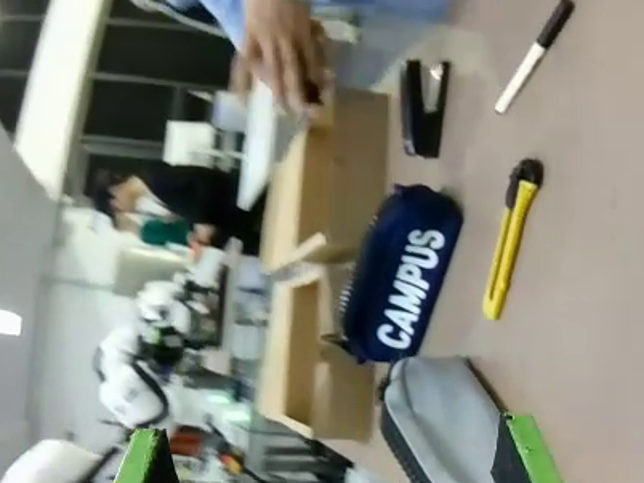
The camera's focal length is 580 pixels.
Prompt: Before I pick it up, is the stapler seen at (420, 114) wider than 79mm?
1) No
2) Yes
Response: 1)

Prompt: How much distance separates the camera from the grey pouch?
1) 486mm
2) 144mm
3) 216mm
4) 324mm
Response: 1)

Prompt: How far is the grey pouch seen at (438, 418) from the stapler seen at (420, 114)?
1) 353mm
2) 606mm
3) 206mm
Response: 1)

